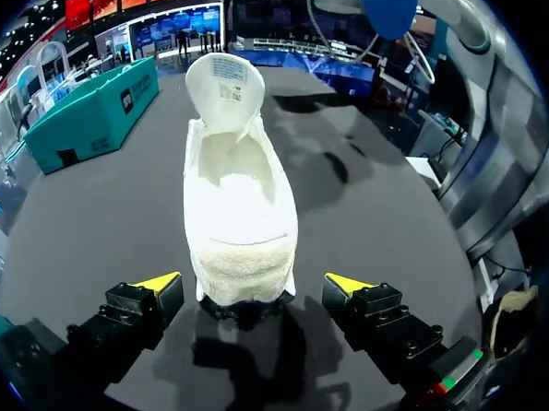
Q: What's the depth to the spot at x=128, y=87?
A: 29 cm.
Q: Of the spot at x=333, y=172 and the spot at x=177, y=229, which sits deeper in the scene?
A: The spot at x=333, y=172.
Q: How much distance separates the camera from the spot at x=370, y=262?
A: 20 cm.
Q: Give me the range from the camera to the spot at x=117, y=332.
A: 4 cm.
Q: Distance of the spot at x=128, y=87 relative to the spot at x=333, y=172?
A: 48 cm.
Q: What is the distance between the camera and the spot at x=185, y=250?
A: 19 cm.
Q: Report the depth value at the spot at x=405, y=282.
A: 19 cm.
